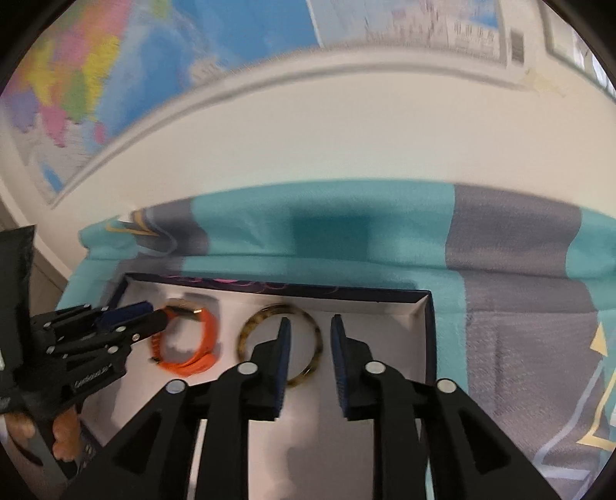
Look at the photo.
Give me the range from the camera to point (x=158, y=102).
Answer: 15 cm
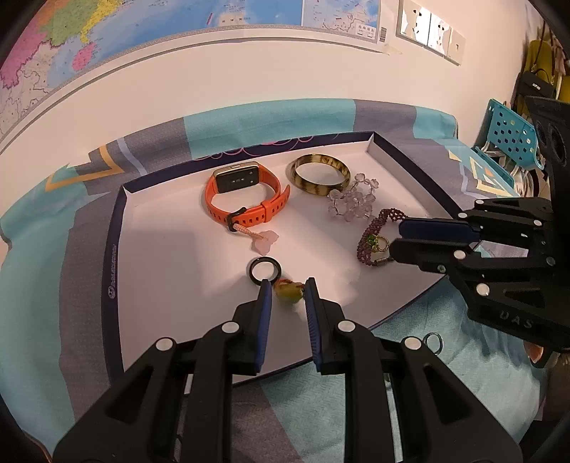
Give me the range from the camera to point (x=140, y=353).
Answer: 10 cm
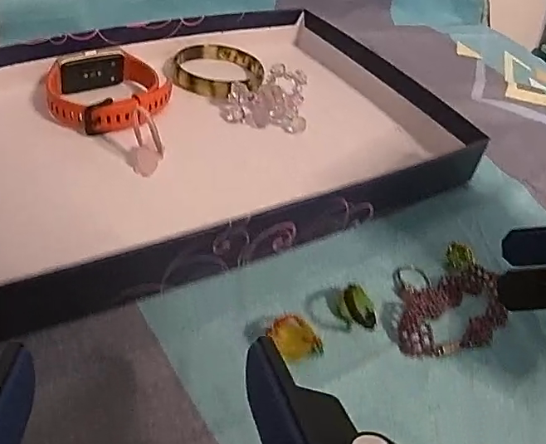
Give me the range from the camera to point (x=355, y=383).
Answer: 18 cm
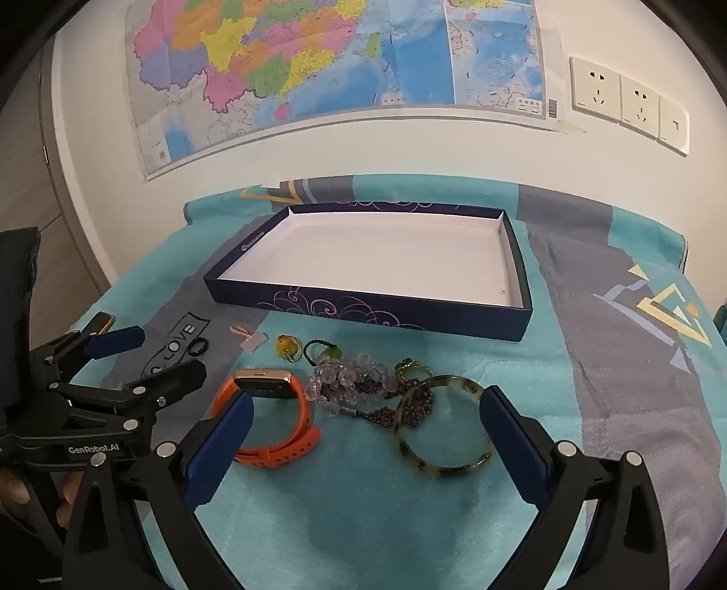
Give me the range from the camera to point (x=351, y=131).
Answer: 37 cm
